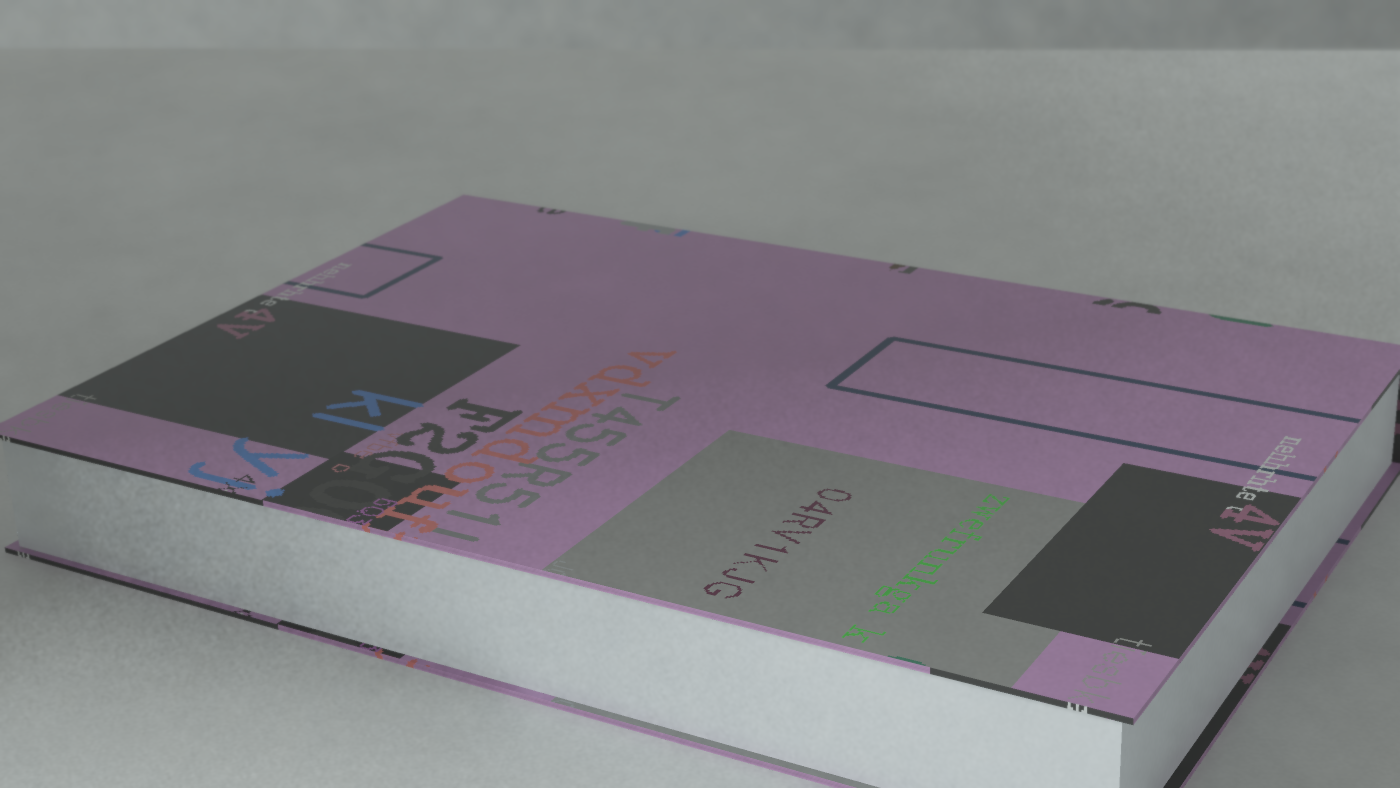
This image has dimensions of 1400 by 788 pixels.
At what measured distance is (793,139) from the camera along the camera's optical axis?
23.46 inches

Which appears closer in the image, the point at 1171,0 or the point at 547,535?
the point at 547,535

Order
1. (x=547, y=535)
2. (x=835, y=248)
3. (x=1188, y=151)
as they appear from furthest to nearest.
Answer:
(x=1188, y=151)
(x=835, y=248)
(x=547, y=535)

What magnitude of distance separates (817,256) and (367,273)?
8.7cm

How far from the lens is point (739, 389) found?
38.8 centimetres

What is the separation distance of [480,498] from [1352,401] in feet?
0.47

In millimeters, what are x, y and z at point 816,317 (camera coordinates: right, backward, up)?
(21, -417, 14)

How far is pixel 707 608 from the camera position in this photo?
31.8 cm

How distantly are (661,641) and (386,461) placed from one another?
0.213 ft

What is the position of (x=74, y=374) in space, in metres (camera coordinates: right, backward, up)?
(-0.126, -0.465, 0.004)

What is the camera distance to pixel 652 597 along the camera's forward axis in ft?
1.05

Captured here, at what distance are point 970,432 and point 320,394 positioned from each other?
0.11 m

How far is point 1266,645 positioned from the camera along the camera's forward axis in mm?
347

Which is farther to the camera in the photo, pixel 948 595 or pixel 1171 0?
pixel 1171 0

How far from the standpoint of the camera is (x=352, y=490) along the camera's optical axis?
0.36 m

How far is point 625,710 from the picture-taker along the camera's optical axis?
13.14 inches

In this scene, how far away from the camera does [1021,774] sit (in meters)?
0.30

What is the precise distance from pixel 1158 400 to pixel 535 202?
0.711 ft

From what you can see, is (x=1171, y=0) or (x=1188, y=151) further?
(x=1171, y=0)

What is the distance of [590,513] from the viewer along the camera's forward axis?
0.35 m

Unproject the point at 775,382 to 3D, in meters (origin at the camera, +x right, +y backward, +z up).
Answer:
(0.013, -0.390, 0.002)

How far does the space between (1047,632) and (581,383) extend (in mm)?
113

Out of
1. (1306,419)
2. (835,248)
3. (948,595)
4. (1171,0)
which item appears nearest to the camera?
(948,595)
